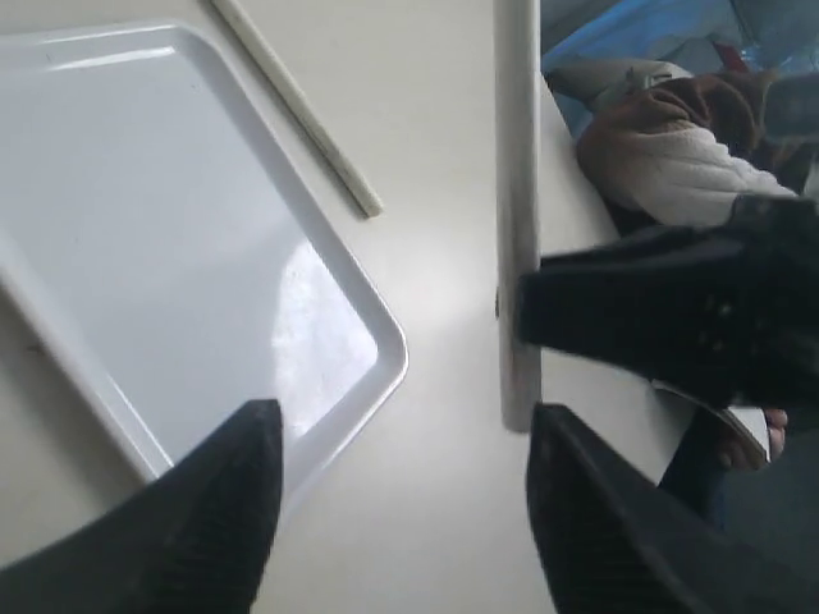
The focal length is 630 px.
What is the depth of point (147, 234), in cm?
32.1
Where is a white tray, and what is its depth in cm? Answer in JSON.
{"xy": [174, 262], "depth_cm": 32.6}
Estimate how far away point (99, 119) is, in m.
0.327
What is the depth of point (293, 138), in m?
0.429
